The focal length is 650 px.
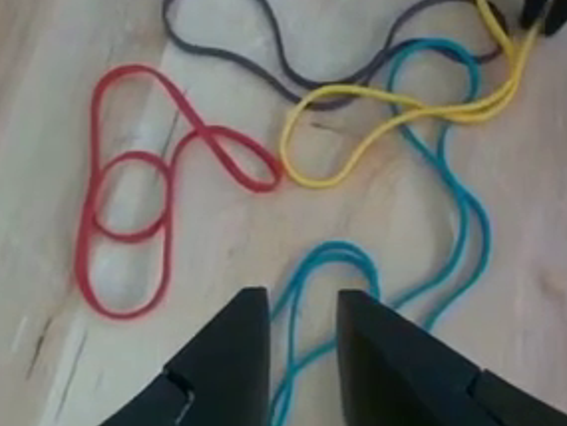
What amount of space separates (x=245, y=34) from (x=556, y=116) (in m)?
0.11

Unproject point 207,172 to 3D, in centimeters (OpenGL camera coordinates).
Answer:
(-2.5, 1.4, -21.5)

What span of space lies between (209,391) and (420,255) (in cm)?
15.2

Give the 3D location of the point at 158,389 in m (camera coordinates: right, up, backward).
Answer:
(-0.014, -0.019, -0.069)

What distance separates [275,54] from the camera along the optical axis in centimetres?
22.9

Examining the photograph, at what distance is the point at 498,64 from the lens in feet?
0.77

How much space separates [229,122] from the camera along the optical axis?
0.723 ft

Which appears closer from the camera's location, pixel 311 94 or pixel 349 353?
pixel 349 353

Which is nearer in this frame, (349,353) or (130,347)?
(349,353)

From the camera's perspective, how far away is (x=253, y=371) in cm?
7.6

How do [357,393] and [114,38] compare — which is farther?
[114,38]

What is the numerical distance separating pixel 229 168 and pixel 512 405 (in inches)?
5.99

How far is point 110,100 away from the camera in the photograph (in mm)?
220

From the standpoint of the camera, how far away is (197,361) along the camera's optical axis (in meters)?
0.08

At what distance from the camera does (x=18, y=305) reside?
198 millimetres

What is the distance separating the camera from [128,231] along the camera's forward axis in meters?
0.21

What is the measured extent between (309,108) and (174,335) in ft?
0.29
